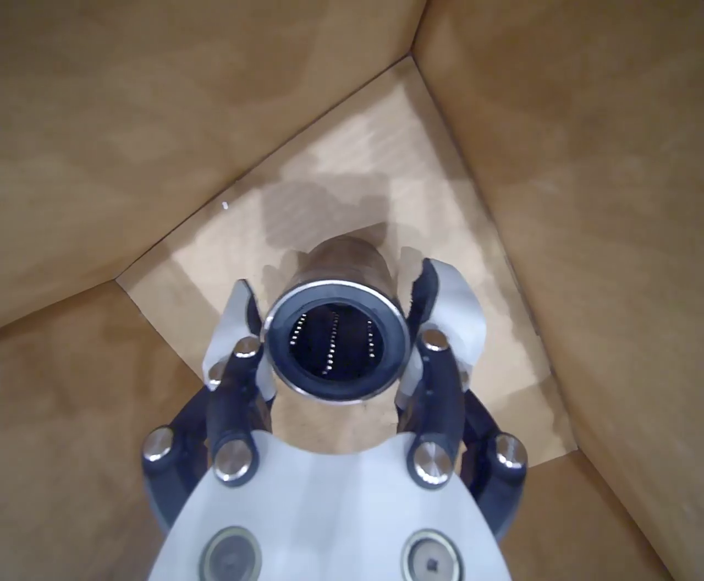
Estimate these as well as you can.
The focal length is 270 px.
distance pixel (x=200, y=109) and the metal cylinder @ (x=336, y=344)
Give it in meters. Digits only. 0.083
distance pixel (x=322, y=540) and pixel (x=344, y=157)
Give it in meters. Digits only. 0.140
distance pixel (x=375, y=52) and pixel (x=318, y=331)
Give it in meters. Digits only. 0.107
distance pixel (x=156, y=198) and pixel (x=545, y=164)
Give it in meters. Digits only. 0.134
Is the camera closer to pixel (x=322, y=540) than to pixel (x=545, y=164)? Yes
Pixel (x=344, y=157) — depth, in meters? Digits only. 0.132
How far from the camera would you say the metal cylinder @ (x=336, y=344) is, in meters? Digits only. 0.098
